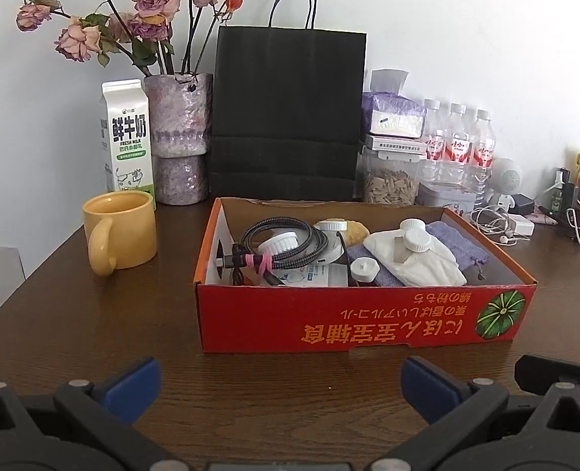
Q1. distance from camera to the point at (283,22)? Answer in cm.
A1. 65.1

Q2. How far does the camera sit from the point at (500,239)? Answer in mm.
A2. 617

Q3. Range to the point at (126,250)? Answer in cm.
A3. 44.0

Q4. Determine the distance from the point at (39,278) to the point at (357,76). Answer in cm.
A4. 57.4

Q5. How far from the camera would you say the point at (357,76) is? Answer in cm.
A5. 59.4

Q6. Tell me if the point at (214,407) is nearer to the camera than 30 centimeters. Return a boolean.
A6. true

